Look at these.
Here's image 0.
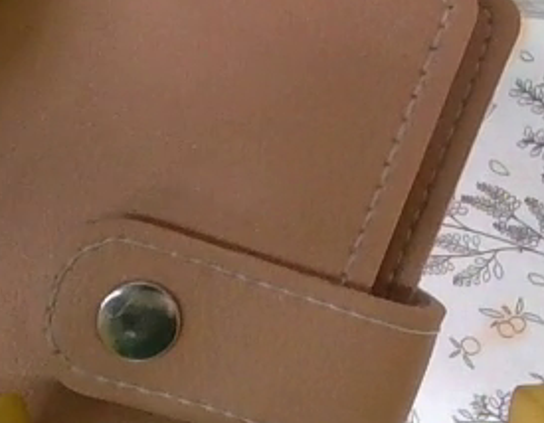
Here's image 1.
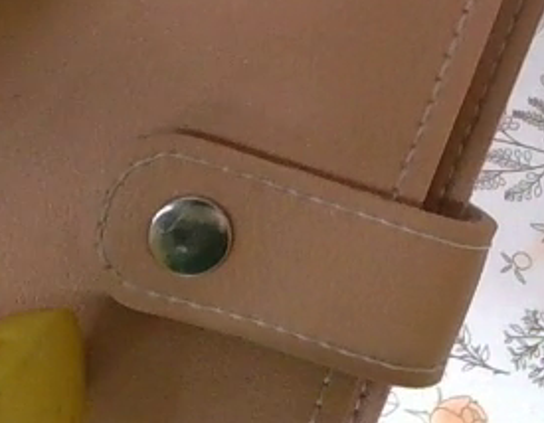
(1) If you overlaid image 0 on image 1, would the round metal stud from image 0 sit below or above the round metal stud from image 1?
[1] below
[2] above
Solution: [1]
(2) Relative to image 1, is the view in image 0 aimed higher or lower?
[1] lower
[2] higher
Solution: [2]
